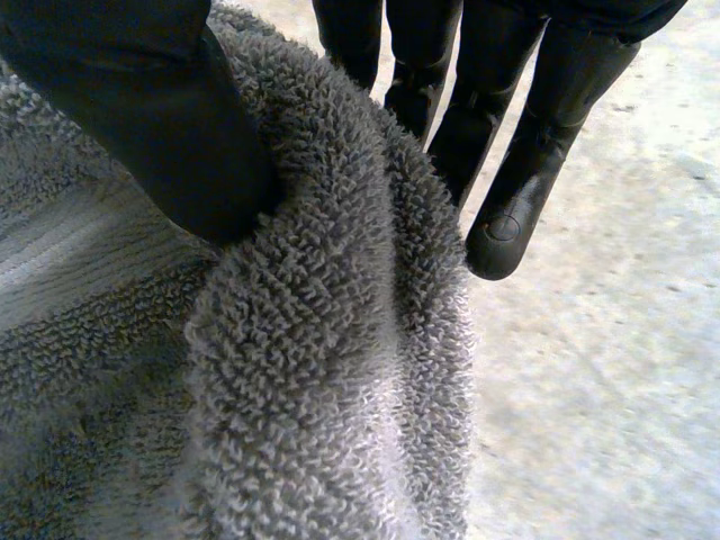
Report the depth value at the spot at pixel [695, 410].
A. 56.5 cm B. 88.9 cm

A

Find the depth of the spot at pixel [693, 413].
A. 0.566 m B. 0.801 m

A

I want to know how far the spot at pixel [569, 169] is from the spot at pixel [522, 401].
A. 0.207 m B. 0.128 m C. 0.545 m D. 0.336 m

D

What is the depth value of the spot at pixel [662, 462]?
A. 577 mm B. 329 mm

A

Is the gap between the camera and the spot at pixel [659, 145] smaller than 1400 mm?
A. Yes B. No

A

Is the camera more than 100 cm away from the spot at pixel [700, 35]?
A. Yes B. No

B

